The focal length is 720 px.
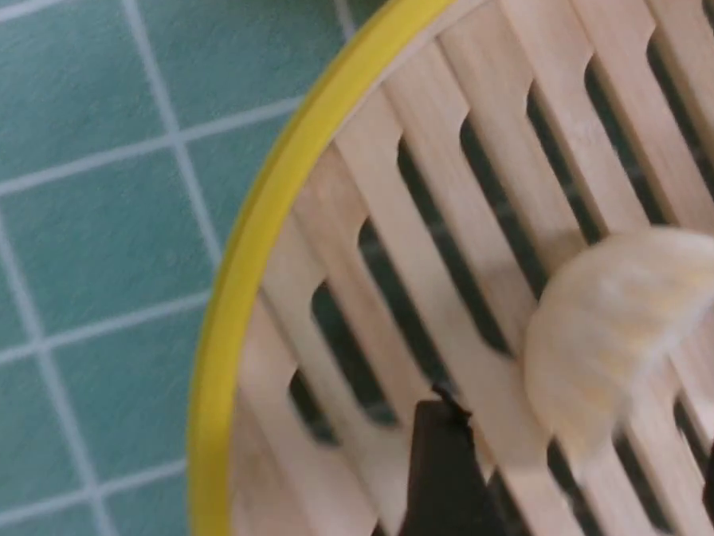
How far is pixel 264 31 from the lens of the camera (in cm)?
17.5

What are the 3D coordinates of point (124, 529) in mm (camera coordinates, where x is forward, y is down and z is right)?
(176, 65, -58)

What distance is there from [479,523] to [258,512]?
0.267 feet

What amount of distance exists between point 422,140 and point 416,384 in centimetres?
5.2

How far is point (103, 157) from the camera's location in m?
0.172

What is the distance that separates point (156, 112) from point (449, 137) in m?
0.071

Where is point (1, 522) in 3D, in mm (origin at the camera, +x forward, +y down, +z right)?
(173, 63, -88)

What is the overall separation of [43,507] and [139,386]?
0.038m

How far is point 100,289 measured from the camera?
0.568 ft

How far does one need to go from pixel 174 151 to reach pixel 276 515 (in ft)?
0.290

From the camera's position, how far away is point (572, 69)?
154 millimetres

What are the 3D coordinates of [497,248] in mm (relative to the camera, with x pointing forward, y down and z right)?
(155, -4, 30)

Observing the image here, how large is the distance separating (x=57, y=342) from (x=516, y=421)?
11.0 centimetres

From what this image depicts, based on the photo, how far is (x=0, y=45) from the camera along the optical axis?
0.168 m

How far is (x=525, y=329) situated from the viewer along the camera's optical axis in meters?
0.155

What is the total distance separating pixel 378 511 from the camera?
0.156 m

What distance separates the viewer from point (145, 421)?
176 mm

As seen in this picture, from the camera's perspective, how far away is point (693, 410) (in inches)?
6.25
